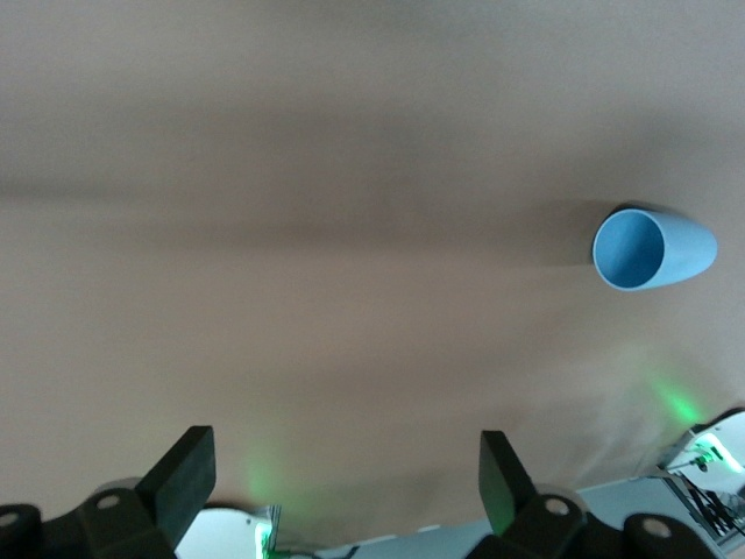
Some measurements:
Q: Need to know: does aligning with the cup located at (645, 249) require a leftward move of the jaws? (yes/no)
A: No
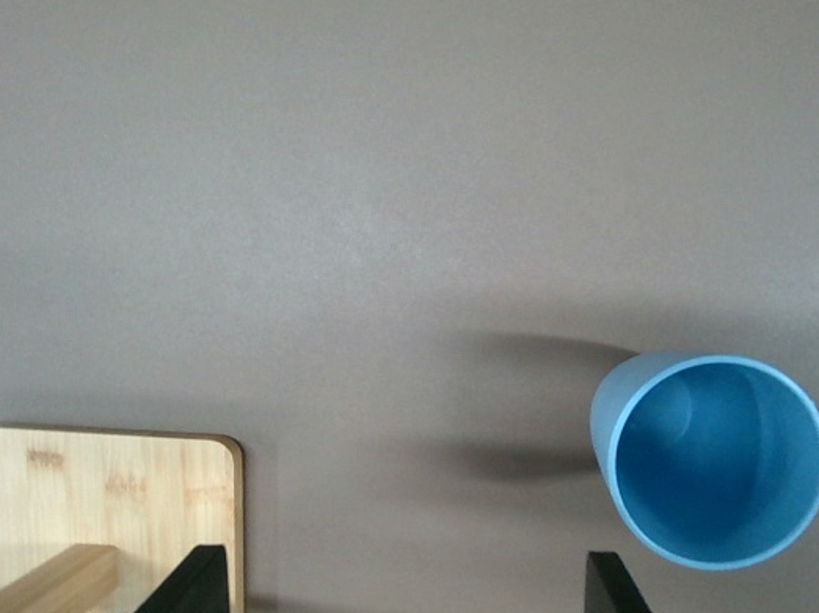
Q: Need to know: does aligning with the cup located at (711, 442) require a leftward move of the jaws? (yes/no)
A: No
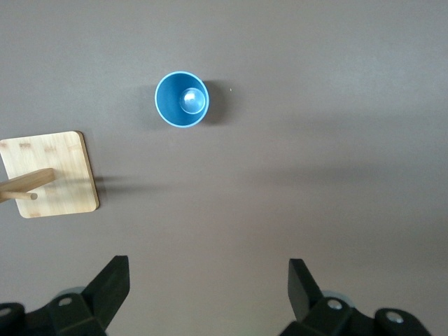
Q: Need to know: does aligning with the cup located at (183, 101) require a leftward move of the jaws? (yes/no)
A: Yes
